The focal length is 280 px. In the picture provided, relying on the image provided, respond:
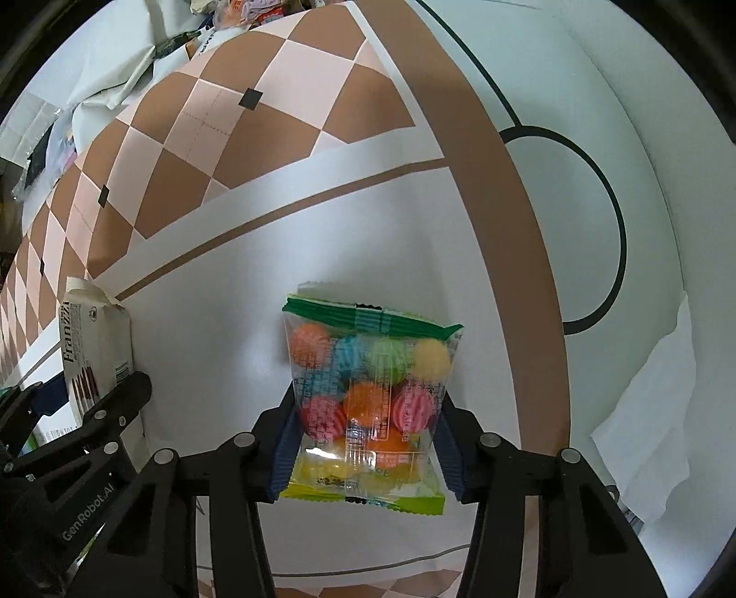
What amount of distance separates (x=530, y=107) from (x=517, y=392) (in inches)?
7.10

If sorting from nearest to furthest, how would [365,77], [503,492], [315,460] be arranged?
[503,492] → [315,460] → [365,77]

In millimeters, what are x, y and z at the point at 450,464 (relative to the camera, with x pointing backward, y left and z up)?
(-75, -26, -46)

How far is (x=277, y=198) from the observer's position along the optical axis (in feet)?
0.427

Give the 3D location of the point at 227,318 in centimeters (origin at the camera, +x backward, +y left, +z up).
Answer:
(-13.6, 7.1, -0.3)

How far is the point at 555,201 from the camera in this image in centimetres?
13.1

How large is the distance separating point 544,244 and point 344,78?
14.8 cm

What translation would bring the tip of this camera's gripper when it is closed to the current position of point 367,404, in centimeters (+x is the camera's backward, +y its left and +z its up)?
(3.9, 0.0, 0.6)

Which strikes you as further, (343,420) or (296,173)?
(296,173)

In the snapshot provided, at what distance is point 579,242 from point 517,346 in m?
0.078

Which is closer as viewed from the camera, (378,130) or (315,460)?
(315,460)

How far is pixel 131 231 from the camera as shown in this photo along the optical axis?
0.130 m

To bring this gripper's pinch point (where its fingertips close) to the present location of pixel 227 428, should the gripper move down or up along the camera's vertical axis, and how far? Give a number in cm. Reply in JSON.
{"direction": "down", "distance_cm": 3.0}

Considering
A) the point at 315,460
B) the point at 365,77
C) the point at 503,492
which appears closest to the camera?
the point at 503,492

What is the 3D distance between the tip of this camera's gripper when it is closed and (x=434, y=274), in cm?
6.4

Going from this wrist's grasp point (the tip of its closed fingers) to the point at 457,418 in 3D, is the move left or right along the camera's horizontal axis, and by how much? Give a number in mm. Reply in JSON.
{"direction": "right", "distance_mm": 30}

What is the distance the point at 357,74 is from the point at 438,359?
16.0cm

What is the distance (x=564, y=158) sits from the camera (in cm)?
12.8

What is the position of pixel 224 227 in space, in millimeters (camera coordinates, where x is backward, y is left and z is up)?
(-131, 74, 45)

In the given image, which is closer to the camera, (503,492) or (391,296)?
(503,492)

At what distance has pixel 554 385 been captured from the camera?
138 mm

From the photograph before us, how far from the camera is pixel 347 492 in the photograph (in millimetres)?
89

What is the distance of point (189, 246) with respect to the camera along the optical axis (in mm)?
132

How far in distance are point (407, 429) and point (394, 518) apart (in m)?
0.108

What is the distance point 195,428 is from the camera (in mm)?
141

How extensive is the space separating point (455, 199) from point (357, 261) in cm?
5.9

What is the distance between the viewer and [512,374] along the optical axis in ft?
0.451
